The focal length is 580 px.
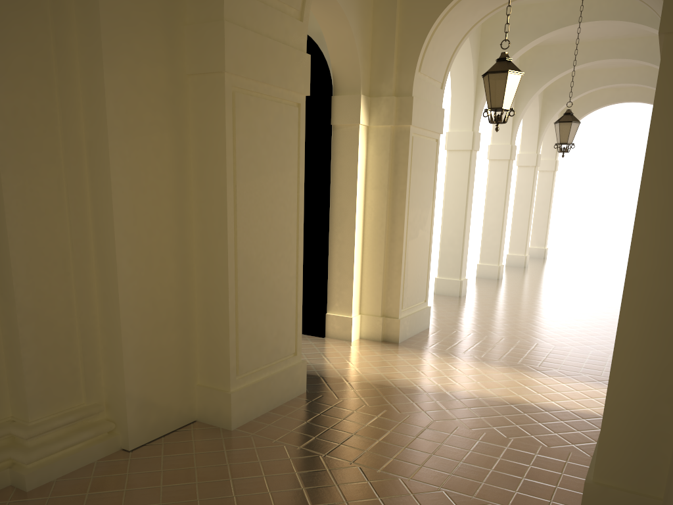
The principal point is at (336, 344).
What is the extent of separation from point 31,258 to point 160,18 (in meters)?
2.44

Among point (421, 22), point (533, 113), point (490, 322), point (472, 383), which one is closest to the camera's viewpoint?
point (472, 383)

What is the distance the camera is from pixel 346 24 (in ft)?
27.8

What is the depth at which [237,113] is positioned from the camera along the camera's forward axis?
18.4 feet

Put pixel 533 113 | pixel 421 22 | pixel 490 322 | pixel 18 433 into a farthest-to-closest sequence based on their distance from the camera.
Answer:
1. pixel 533 113
2. pixel 490 322
3. pixel 421 22
4. pixel 18 433

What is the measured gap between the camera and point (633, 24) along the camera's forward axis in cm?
1186

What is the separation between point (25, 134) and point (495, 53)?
457 inches

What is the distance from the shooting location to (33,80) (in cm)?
461

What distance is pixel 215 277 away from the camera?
19.5ft

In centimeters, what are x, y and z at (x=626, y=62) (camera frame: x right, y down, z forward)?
(893, -867, 1772)

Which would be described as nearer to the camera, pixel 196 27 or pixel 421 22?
pixel 196 27

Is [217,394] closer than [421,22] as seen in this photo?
Yes

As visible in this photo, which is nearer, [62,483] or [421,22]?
[62,483]

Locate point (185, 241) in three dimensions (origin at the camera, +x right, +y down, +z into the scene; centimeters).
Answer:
(-154, -105, 587)

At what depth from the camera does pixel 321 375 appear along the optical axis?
8174 millimetres

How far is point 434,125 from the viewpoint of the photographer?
391 inches

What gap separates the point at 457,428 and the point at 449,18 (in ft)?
21.0

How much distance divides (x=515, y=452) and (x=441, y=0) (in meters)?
6.74

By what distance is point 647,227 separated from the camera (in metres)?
3.94

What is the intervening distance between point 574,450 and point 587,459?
0.20 meters

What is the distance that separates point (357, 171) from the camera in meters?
9.34

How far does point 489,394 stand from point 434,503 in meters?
3.05

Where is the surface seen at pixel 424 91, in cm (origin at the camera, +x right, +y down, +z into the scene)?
(143, -413, 941)
